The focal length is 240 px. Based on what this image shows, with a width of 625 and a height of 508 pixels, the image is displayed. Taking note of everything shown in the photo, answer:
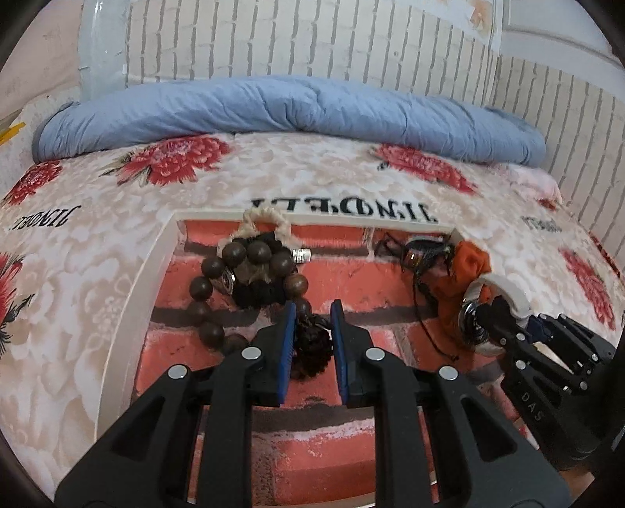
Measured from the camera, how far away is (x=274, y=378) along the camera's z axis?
0.221 feet

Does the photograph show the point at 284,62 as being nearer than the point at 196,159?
No

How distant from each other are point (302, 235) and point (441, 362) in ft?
0.592

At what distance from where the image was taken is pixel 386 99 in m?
0.593

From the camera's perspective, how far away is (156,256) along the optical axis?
17.6cm

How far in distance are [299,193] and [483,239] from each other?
0.295 m

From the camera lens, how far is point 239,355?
0.243 feet

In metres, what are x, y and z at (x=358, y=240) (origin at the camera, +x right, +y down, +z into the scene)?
(0.050, -0.009, 0.261)

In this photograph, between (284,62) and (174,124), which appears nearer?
(174,124)

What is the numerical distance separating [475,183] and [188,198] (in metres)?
0.647

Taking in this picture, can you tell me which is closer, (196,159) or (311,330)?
(311,330)

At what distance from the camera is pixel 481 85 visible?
32.79 inches

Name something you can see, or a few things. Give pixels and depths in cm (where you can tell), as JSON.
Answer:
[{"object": "black cord pendant", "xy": [420, 254]}, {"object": "rolled blue quilt", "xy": [289, 113], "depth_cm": 52.6}, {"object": "shallow white-rimmed tray", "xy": [156, 265], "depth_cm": 17.6}, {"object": "brown wooden bead bracelet", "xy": [250, 269]}]

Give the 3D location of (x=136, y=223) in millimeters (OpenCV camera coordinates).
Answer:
(-215, -31, 239)

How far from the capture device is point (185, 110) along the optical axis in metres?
0.463

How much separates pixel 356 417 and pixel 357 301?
9.9 cm

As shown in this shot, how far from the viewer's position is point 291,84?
53.9 centimetres

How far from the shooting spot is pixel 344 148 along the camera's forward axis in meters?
0.521
